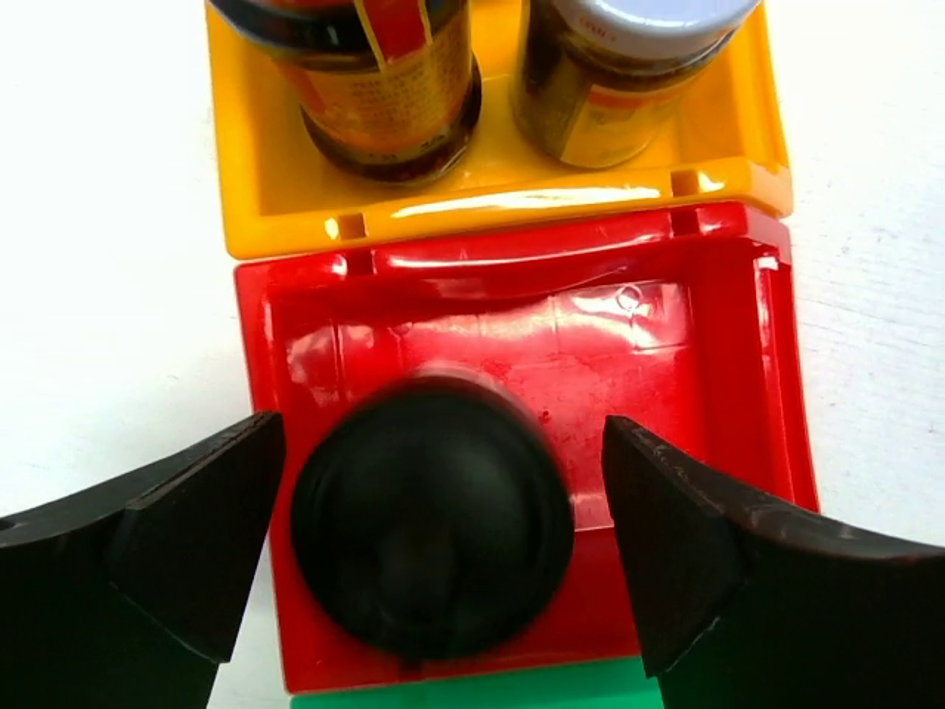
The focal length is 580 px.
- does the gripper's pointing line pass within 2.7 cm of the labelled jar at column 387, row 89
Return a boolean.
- False
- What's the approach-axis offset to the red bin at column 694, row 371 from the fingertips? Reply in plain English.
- 6 cm from the fingertips.
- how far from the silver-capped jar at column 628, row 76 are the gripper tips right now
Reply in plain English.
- I'd put it at 11 cm.
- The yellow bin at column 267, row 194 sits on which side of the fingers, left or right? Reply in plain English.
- Left, I think.
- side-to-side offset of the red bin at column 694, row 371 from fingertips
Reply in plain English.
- That's 10 cm to the right.
